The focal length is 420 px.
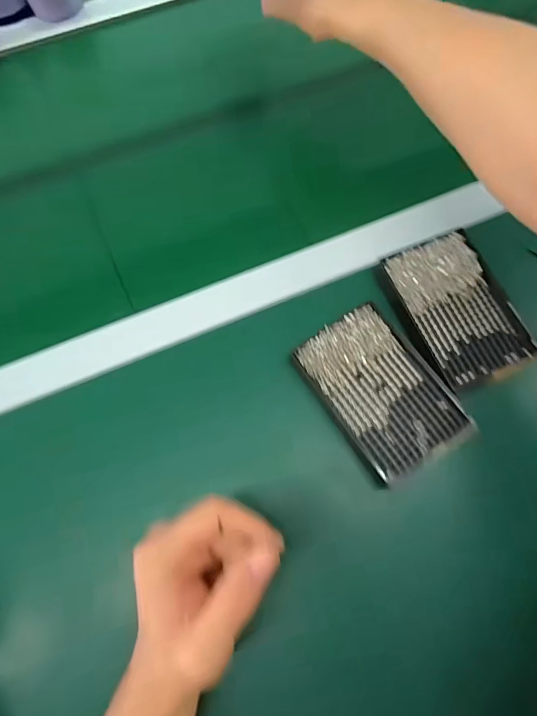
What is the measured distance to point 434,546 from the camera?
34.8 cm

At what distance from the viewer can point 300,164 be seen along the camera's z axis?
561 millimetres

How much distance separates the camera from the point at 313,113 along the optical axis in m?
0.533

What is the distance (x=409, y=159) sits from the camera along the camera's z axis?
1.636 ft

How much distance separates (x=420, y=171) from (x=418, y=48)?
0.661 feet

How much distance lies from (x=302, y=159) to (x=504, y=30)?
31.4 centimetres

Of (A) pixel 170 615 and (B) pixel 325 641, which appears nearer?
(A) pixel 170 615

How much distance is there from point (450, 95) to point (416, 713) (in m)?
0.459

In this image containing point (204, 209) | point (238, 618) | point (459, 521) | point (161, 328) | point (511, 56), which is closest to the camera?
point (238, 618)

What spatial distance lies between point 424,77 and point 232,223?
318 millimetres

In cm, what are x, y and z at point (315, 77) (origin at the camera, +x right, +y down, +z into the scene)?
(6.0, -34.2, 51.6)

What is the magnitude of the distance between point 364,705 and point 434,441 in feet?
0.705

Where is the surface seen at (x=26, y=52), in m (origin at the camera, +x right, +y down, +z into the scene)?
(-0.319, -0.405, 0.579)

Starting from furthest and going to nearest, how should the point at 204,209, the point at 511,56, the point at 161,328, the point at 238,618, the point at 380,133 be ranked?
the point at 204,209
the point at 380,133
the point at 161,328
the point at 511,56
the point at 238,618

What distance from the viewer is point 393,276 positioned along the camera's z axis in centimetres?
37.1

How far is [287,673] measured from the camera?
0.330 metres

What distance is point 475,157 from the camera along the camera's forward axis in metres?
0.302

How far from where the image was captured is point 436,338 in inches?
14.14

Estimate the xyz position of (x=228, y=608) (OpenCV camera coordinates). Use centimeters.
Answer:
(-2.0, 13.1, 21.6)

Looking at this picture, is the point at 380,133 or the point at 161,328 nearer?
the point at 161,328

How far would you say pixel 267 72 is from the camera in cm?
52.7

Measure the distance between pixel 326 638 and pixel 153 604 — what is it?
18.6cm
